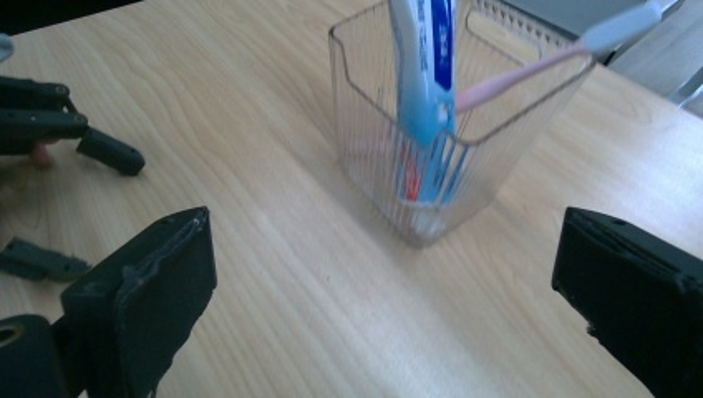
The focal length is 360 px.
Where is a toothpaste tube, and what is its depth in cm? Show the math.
Position in the image: (420, 17)
Edges: (398, 101), (453, 101)
Span in pixels = 453 − 398 = 55 px
Real span ≈ 3.0 cm
Depth = focal length × real span / span in pixels = 360 × 3.0 / 55 = 19.6 cm
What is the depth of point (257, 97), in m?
0.325
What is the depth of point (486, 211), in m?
0.261
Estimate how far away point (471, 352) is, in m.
0.204
